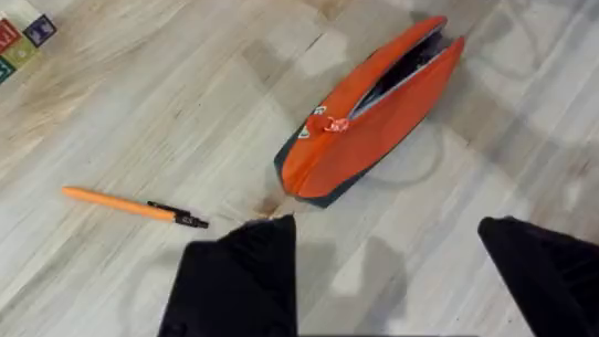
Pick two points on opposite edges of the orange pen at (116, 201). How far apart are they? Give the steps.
Actual span ≈ 14.4 cm
Opposite edges: (62, 190), (208, 222)
Span in the image = √((208 − 62)² + (222 − 190)²) = 149 px
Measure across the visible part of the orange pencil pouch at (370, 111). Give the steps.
Actual span ≈ 8.3 cm
Opposite edges: (343, 80), (398, 142)
Span in the image = √((398 − 343)² + (142 − 80)²) = 83 px
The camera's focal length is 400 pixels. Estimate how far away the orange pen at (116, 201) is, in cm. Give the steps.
Distance from the camera = focal length × actual span / span in the image = 400 × 14.4 / 149 = 38.7 cm
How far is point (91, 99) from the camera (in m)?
0.42
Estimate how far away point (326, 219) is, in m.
0.42
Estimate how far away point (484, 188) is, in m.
0.45
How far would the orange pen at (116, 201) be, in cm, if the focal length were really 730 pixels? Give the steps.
Distance from the camera = focal length × actual span / span in the image = 730 × 14.4 / 149 = 70.6 cm
